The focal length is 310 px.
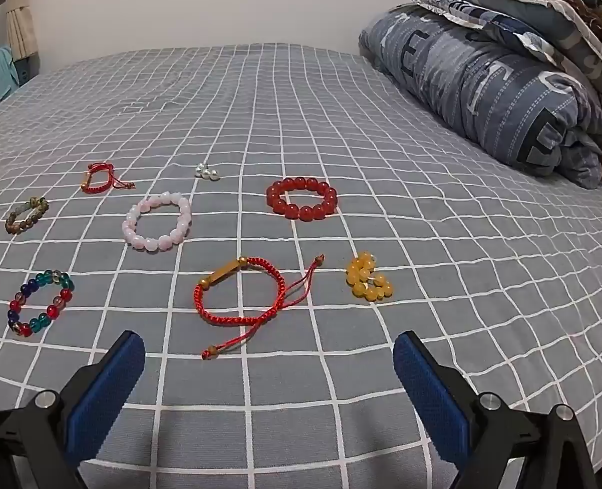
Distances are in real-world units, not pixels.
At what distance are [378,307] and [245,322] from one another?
0.327 feet

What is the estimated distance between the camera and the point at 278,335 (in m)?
0.196

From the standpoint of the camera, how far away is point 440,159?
18.40 inches

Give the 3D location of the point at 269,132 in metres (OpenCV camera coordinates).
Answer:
(-0.050, -0.185, 0.484)

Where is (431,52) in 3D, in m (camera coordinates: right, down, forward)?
(0.358, -0.504, 0.648)

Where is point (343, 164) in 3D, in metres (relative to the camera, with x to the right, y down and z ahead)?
(0.058, -0.107, 0.402)

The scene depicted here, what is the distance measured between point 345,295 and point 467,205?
233mm

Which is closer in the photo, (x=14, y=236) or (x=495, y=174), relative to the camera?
(x=14, y=236)

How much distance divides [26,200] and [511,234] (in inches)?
23.73

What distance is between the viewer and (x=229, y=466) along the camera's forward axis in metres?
0.124

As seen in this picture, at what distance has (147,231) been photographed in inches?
9.89

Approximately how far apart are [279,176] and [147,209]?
155 mm

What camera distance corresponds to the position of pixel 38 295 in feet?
0.604

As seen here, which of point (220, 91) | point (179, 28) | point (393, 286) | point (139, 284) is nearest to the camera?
point (139, 284)

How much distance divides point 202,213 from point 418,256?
0.208 m

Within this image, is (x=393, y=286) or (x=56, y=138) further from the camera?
(x=56, y=138)

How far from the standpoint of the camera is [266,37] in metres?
1.008

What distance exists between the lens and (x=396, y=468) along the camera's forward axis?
13.0 centimetres

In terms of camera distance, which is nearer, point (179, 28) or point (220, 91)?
point (220, 91)

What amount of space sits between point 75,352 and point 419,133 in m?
0.659

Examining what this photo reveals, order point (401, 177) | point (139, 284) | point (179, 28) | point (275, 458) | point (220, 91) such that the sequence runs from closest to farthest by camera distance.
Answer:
point (275, 458)
point (139, 284)
point (401, 177)
point (220, 91)
point (179, 28)

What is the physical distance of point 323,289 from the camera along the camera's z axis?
232 millimetres

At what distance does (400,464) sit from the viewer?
0.430 feet
